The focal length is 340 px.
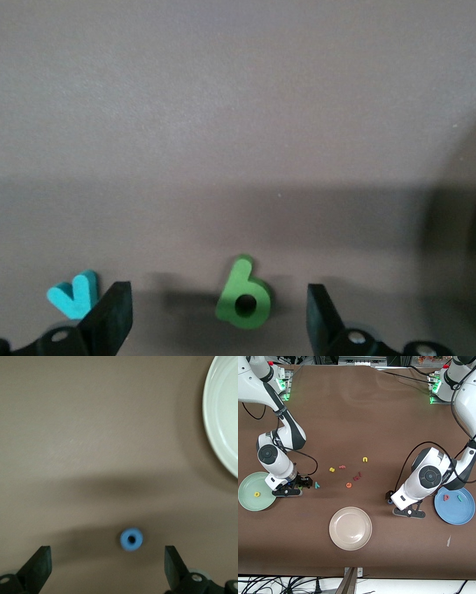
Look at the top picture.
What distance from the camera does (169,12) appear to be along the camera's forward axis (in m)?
0.162

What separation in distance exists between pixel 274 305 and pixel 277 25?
0.135 metres

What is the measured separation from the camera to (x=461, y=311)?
15.6 centimetres

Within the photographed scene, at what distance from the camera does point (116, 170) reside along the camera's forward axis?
17.0 centimetres

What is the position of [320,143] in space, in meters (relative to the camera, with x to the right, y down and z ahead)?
(0.039, -0.016, 0.159)

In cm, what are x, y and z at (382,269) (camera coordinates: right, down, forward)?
(6.9, 4.4, 16.0)

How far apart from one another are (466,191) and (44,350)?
0.177 m

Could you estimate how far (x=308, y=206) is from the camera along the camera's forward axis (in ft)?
0.530

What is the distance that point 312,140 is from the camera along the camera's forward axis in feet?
0.523

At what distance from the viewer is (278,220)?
0.163 meters

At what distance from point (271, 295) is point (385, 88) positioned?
0.112m

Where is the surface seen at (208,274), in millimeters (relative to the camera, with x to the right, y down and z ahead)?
(-15, 48, 169)

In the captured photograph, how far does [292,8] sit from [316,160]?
0.073m

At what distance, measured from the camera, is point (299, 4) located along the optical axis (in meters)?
0.156

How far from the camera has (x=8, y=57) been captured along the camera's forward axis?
171 millimetres

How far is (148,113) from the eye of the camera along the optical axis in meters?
0.166

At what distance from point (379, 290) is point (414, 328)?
0.025 m

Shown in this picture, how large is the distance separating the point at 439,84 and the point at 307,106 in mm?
61
